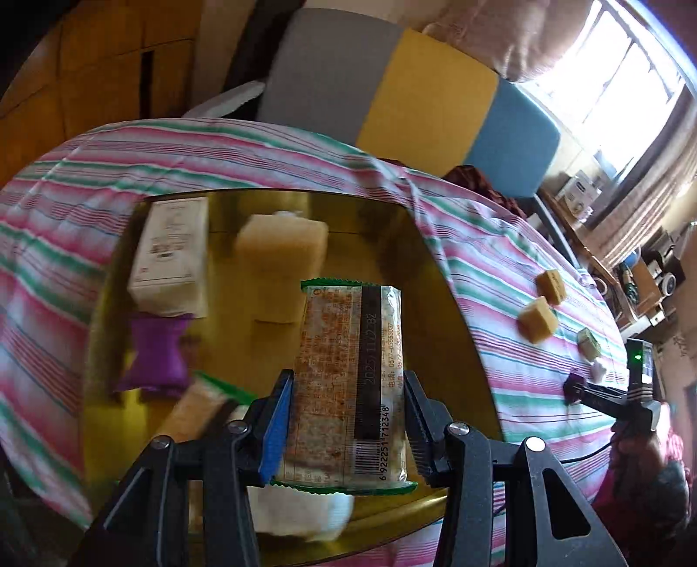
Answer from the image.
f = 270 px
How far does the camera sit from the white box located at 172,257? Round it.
6 inches.
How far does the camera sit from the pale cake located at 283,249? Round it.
6 inches.
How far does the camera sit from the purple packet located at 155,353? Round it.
6 inches.
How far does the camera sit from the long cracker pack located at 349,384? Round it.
4 inches.
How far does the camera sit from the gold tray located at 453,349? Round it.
9 inches.
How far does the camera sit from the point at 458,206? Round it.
17 inches.
